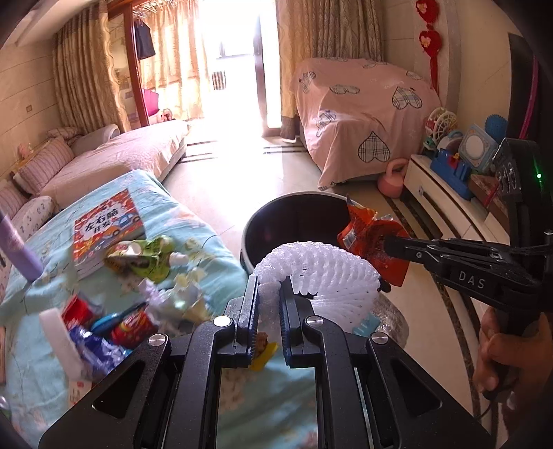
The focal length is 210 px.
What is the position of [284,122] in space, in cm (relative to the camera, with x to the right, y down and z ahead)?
(17.9, -101.4, 189.1)

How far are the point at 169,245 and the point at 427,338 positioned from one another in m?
0.86

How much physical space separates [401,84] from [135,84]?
8.105ft

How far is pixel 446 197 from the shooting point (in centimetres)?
72.9

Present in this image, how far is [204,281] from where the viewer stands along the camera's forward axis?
0.26 m

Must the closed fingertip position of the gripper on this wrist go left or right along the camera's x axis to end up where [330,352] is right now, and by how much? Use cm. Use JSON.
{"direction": "right", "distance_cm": 2.1}

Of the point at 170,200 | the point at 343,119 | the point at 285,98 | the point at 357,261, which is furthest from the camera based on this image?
the point at 285,98

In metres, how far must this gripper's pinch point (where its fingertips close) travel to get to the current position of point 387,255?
0.12

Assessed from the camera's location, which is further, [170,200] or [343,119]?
[343,119]

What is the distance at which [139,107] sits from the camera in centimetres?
180.5

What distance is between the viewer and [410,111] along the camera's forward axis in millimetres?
859

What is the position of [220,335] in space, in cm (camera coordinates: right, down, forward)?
(-1.7, 4.0, 7.0)

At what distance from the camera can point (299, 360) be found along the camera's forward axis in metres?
0.06

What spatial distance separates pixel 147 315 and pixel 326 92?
1.47m

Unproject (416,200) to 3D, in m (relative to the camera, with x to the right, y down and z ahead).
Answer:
(0.883, -0.153, 1.016)

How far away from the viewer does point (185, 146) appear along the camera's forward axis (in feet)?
6.24

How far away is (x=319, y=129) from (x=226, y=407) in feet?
4.48

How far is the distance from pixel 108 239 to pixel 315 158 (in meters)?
1.17

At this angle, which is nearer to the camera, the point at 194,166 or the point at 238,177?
the point at 238,177

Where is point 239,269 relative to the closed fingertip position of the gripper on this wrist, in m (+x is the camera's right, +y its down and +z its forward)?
(-0.034, 0.021, 0.141)

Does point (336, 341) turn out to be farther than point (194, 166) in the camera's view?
No

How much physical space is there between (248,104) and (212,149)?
137.1 centimetres

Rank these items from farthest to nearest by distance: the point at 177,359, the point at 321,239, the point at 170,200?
the point at 170,200 > the point at 321,239 > the point at 177,359

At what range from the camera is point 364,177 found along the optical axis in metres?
1.24

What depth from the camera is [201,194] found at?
1361mm

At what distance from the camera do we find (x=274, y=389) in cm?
15.8

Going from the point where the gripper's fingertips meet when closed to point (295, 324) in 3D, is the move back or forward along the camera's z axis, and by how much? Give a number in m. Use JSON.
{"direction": "back", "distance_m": 0.053}
